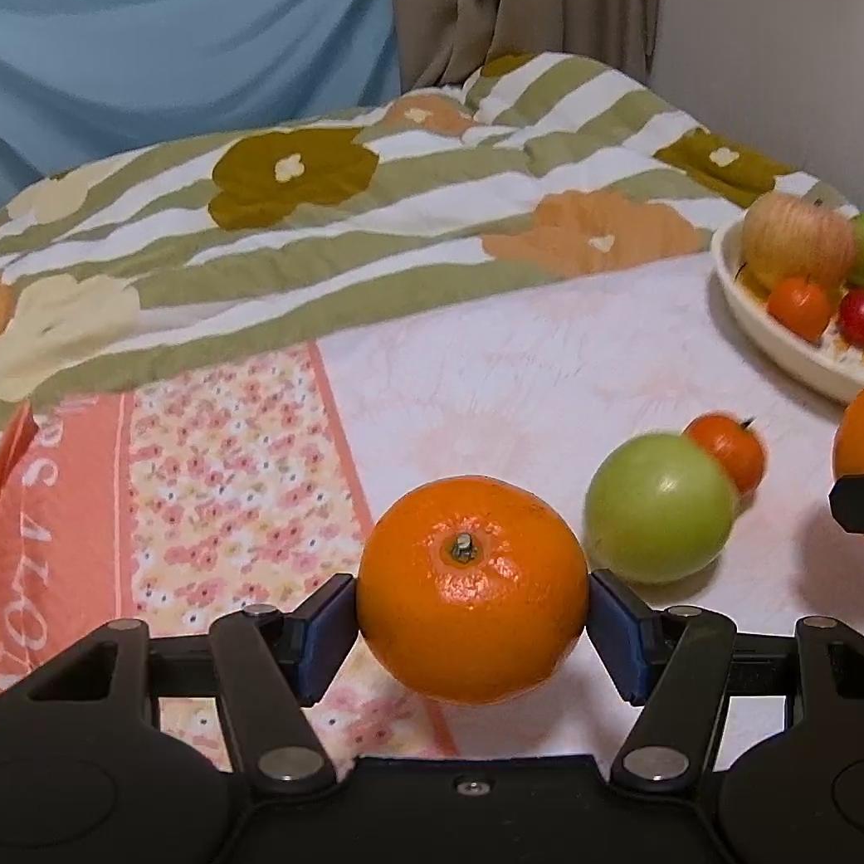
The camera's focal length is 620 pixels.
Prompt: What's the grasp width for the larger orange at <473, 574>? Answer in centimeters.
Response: Around 5.2 centimeters.

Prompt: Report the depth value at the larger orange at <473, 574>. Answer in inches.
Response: Around 5.0 inches.

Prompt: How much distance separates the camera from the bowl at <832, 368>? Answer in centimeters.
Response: Around 25.5 centimeters.

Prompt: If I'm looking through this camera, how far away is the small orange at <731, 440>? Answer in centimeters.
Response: Around 23.3 centimeters.

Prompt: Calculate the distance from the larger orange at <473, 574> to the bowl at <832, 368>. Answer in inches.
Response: Around 8.7 inches.

